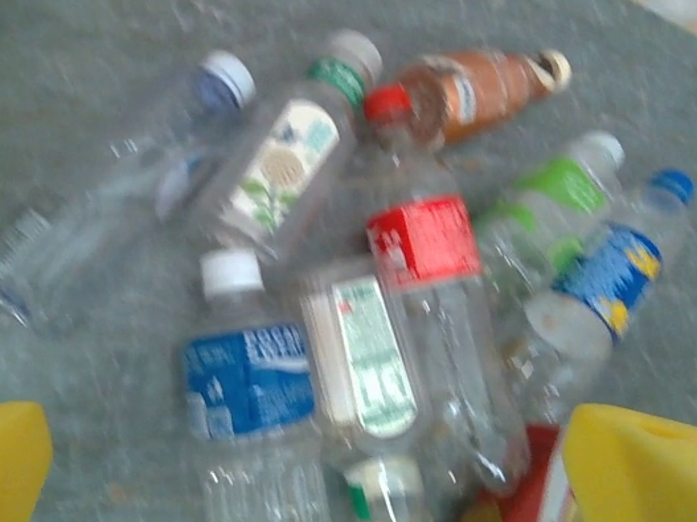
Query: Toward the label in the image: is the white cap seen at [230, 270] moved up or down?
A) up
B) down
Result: B)
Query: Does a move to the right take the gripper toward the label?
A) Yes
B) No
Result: B)
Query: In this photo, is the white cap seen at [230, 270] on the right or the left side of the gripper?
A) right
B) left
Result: B)
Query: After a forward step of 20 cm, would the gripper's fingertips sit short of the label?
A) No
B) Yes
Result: A)
